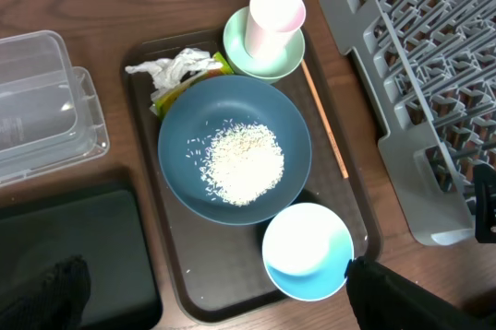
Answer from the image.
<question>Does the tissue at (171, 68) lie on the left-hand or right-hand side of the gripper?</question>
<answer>left</answer>
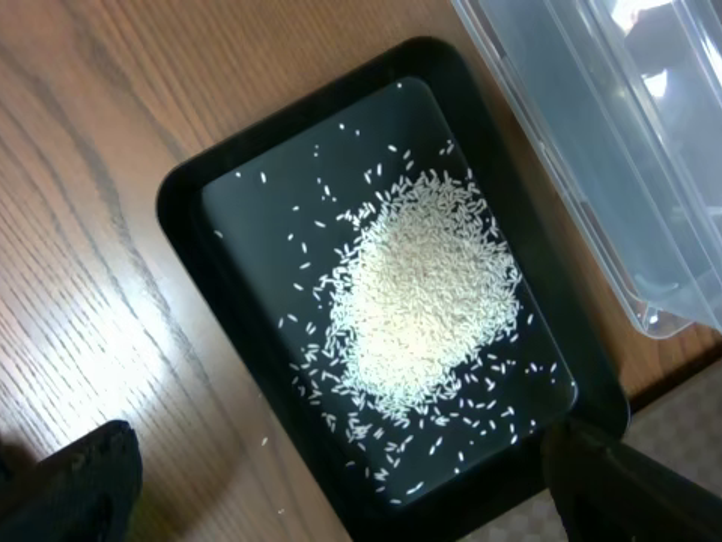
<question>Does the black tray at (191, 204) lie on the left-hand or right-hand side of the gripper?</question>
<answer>left</answer>
